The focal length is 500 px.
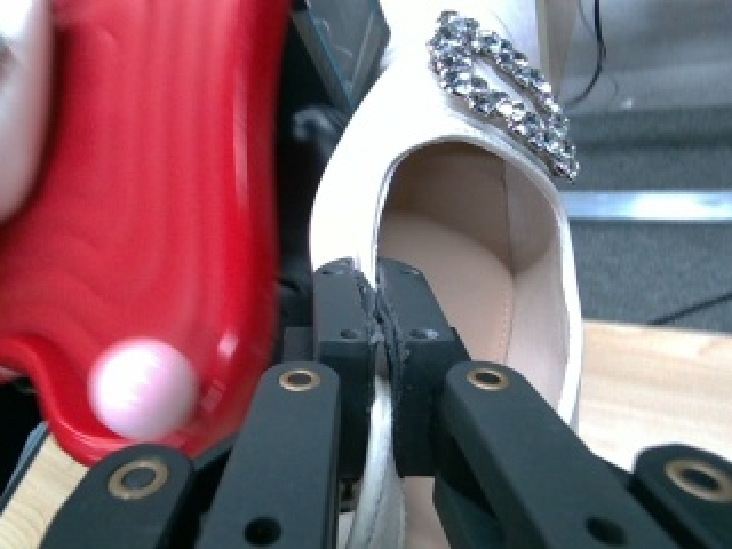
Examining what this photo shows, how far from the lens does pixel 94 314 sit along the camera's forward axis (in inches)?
8.58

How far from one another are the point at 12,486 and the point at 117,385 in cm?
64.9

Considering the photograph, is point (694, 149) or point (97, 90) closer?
point (97, 90)

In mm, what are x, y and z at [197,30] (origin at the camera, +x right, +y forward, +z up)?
(-69, 197, 100)

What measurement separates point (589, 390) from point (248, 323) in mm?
364

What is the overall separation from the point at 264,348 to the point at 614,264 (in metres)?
1.205

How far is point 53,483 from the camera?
0.581 meters

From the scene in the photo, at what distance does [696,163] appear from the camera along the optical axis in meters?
1.289

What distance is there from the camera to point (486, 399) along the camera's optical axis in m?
0.068

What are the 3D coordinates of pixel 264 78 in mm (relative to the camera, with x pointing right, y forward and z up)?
(-38, 184, 73)

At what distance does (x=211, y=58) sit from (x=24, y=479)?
0.662 metres

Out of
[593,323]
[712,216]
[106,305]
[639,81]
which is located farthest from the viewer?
[639,81]

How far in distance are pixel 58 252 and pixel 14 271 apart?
0.038m

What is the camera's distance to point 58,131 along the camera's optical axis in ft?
0.772

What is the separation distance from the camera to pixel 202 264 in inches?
7.29

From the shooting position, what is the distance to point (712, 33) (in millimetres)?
1418

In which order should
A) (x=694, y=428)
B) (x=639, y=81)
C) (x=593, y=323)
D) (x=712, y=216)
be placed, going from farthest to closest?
(x=639, y=81) → (x=712, y=216) → (x=593, y=323) → (x=694, y=428)

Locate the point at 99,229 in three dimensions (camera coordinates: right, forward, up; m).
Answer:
(-0.124, 0.221, 0.021)

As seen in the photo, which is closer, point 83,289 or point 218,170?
point 218,170

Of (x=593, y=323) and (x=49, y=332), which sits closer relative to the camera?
(x=49, y=332)

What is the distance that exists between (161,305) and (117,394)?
55 millimetres

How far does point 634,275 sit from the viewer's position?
3.883ft

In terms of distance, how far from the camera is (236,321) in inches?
6.75
